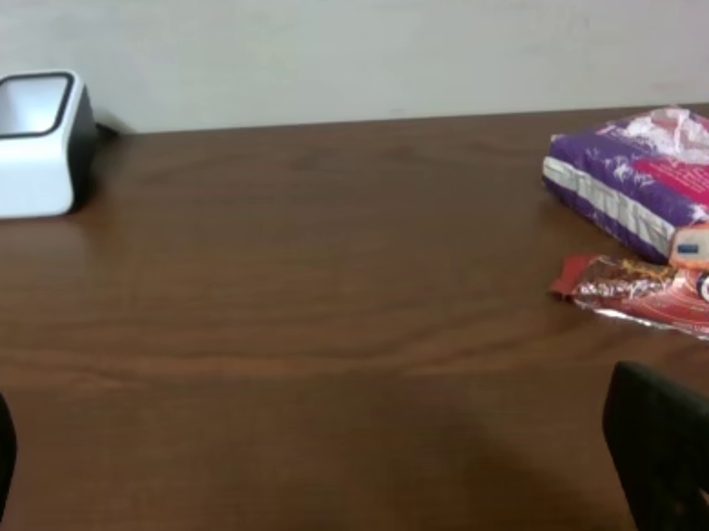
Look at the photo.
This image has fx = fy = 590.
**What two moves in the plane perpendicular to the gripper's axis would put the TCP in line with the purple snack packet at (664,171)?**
9.4 inches to the right and 2.4 inches down.

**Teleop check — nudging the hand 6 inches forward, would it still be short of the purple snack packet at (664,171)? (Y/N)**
Y.

